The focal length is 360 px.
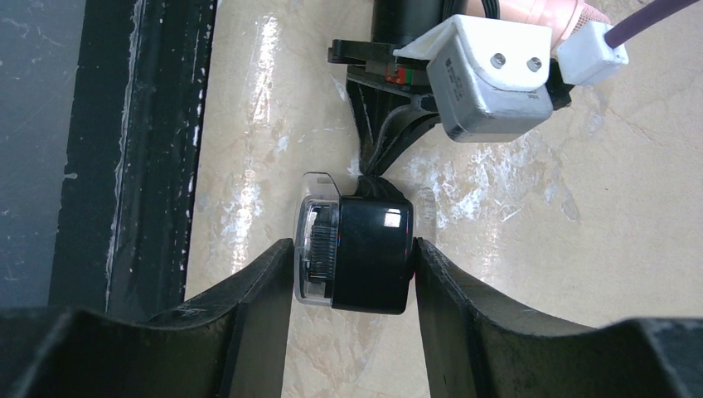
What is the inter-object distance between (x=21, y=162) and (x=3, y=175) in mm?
19

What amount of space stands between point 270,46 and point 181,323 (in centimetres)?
30.5

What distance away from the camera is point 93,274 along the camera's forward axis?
0.308 metres

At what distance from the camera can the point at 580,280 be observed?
12.26 inches

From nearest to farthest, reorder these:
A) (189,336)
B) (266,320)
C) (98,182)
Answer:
(189,336) → (266,320) → (98,182)

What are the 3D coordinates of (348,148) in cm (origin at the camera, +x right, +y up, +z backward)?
(-0.8, 4.8, -31.6)

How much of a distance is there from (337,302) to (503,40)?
120 millimetres

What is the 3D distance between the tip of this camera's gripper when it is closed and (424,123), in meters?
0.129

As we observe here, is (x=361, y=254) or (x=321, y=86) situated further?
(x=321, y=86)

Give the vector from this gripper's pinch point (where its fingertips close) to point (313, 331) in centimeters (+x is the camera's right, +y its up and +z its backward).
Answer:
(-3.7, -8.4, -16.4)

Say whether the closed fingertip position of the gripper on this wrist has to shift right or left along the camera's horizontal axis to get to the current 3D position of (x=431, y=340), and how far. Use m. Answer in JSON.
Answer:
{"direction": "right", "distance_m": 0.026}

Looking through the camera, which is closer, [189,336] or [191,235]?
[189,336]

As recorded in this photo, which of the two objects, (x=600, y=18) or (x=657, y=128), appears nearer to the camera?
(x=600, y=18)

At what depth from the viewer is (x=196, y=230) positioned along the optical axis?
0.316 m

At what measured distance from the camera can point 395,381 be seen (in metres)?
0.311

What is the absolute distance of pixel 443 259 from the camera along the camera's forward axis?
118 mm

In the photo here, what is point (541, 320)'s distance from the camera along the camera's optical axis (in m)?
0.071

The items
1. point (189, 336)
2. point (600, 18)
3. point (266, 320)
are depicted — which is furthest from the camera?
point (600, 18)

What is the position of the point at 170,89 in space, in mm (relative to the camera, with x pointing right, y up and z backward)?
(-166, 101, -316)

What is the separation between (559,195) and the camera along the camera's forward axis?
31.4 cm

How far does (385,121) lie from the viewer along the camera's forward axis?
23.0 cm

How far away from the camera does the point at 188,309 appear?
0.077 meters

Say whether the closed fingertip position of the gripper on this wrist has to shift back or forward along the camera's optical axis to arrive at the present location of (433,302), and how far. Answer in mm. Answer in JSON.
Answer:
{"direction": "back", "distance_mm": 34}

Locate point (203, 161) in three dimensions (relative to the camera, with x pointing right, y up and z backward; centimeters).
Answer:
(-13.7, 3.8, -31.7)

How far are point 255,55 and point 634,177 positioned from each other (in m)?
0.352

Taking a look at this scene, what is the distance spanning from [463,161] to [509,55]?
0.179 meters

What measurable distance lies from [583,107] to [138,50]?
0.396 meters
